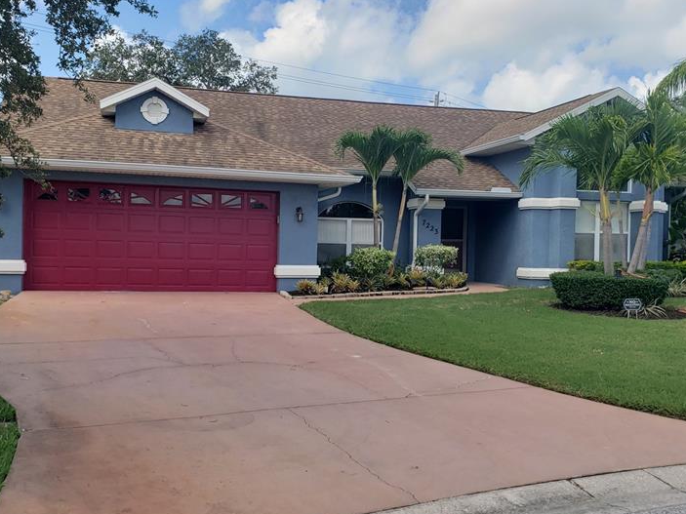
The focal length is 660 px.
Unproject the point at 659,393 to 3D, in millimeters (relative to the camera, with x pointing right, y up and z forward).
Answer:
(3351, -1448, 7041)

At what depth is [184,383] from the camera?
23.6 ft

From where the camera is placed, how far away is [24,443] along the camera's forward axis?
16.7 feet

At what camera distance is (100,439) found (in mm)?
5295

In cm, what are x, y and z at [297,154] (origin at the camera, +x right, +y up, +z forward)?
(-114, 255, 1652)

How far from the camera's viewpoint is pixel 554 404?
681cm

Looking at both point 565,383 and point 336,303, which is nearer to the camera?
point 565,383

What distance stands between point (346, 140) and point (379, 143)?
0.73 meters

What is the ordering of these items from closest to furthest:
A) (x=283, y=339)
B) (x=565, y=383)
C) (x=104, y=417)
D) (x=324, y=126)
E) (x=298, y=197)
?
1. (x=104, y=417)
2. (x=565, y=383)
3. (x=283, y=339)
4. (x=298, y=197)
5. (x=324, y=126)

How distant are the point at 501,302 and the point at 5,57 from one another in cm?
975

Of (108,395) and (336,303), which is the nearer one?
(108,395)

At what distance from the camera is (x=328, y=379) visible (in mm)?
7592

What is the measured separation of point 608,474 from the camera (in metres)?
5.00

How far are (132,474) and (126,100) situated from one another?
1207 cm

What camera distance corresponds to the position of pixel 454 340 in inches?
380

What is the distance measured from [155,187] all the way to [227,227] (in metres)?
1.77

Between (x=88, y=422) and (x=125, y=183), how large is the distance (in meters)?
9.13

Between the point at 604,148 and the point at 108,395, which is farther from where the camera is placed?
the point at 604,148

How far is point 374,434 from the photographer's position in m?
5.73

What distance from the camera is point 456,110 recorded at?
22194mm

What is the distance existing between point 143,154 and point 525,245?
974 centimetres

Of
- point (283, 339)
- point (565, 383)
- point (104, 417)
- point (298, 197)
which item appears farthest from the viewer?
point (298, 197)

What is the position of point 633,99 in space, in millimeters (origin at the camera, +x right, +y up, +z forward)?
(7327, 3959, 16803)
